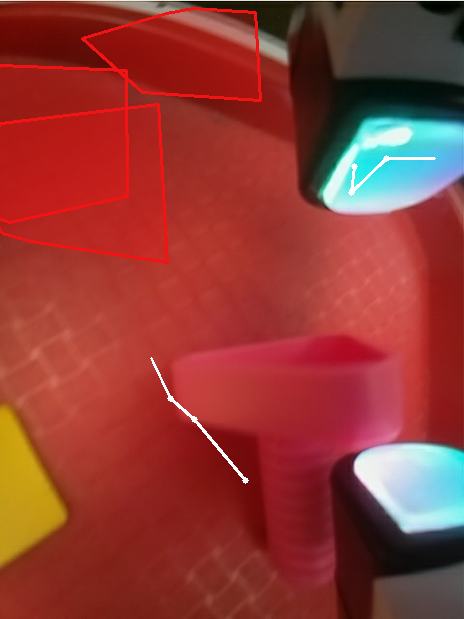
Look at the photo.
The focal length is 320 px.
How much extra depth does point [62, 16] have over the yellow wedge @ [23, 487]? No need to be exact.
20mm
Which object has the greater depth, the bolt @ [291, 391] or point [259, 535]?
point [259, 535]
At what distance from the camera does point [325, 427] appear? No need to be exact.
54mm
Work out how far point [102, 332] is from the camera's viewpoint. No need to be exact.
81mm
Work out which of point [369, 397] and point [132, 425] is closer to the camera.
point [369, 397]
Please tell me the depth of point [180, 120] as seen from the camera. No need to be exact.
103mm
